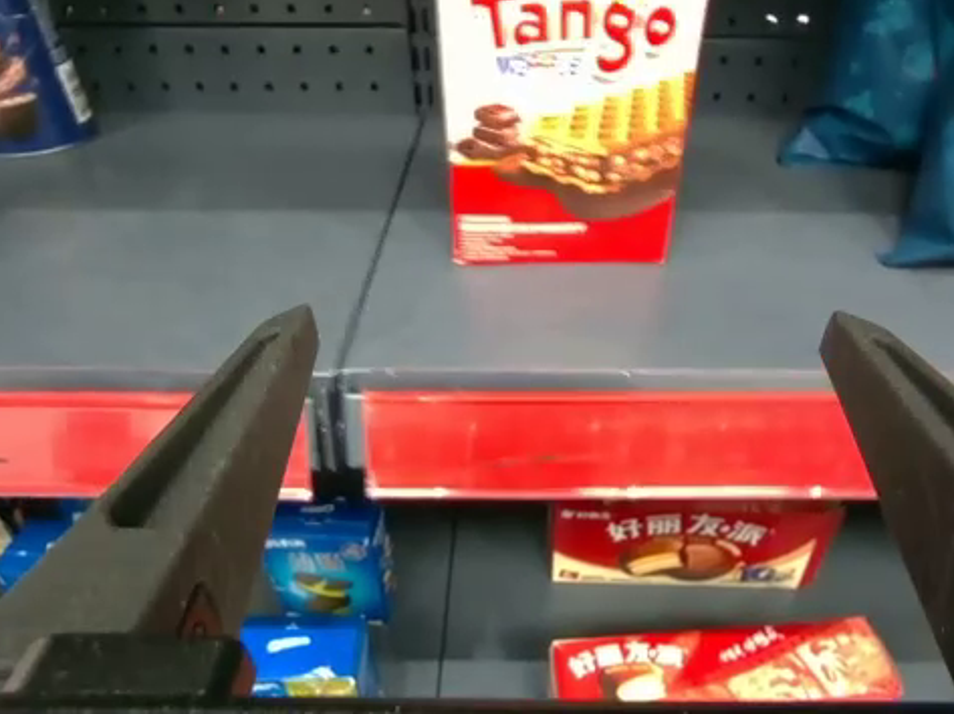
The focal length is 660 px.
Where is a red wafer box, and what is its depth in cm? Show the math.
Position in the image: (787, 662)
Edge pixels: (551, 659), (890, 659)
Size in pixels = 890 - 551 = 339 px
Actual size ≈ 26.0 cm
Depth = focal length · actual size / size in pixels = 660 · 26.0 / 339 = 50.6 cm
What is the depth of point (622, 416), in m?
0.258
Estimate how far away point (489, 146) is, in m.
0.290
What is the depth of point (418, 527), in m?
0.710
